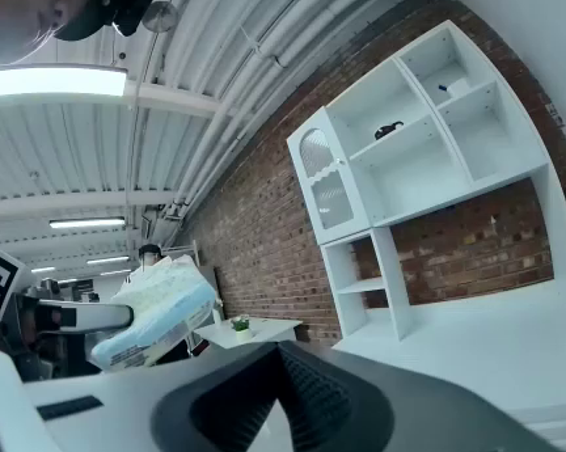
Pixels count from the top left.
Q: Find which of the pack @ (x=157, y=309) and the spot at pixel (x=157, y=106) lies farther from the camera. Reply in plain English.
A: The spot at pixel (x=157, y=106) is the more distant one.
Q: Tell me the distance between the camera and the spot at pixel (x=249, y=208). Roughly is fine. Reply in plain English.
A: 2.1 metres or so.
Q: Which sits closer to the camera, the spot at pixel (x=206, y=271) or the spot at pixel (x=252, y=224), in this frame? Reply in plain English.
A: the spot at pixel (x=252, y=224)
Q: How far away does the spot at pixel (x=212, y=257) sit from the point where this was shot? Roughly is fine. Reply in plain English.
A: Maybe 2.8 metres.
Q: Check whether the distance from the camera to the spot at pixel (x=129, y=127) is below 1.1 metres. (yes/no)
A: No
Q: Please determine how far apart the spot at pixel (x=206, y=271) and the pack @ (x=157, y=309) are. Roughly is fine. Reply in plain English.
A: Somewhere around 2.7 metres.
